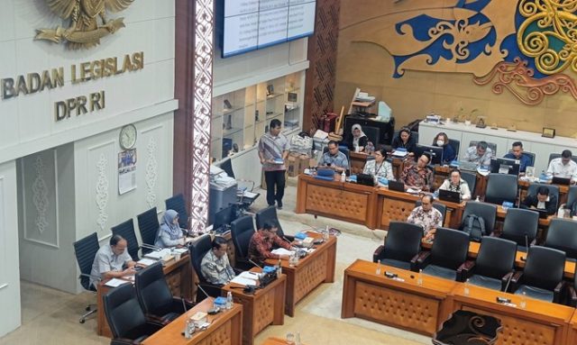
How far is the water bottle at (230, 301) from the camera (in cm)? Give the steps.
Endpoints: (230, 291), (229, 309)
Actual size ≈ 21.0 cm
Size in the image = sqrt((230 - 229)^2 + (309 - 291)^2) = 18 px
Focal length ≈ 830 px
Depth = focal length * actual size / size in the image = 830 * 21.0 / 18 = 968.3 cm
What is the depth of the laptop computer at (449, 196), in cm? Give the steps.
Endpoints: (438, 194), (460, 198)
Actual size ≈ 37.3 cm
Size in the image = sqrt((460 - 438)^2 + (198 - 194)^2) = 22 px
Depth = focal length * actual size / size in the image = 830 * 37.3 / 22 = 1407.2 cm
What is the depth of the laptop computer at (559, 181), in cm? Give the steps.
Endpoints: (551, 180), (571, 182)
Actual size ≈ 34.6 cm
Size in the image = sqrt((571 - 551)^2 + (182 - 180)^2) = 20 px
Depth = focal length * actual size / size in the image = 830 * 34.6 / 20 = 1435.9 cm
